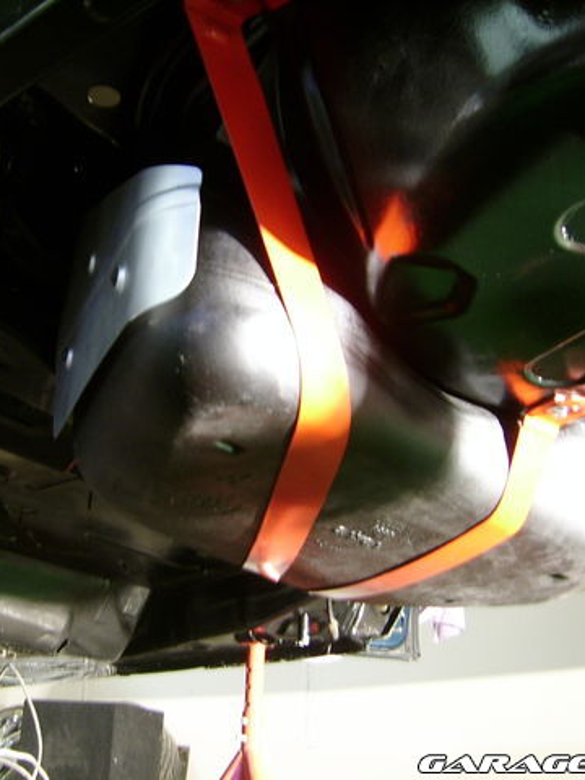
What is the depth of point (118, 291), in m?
0.78
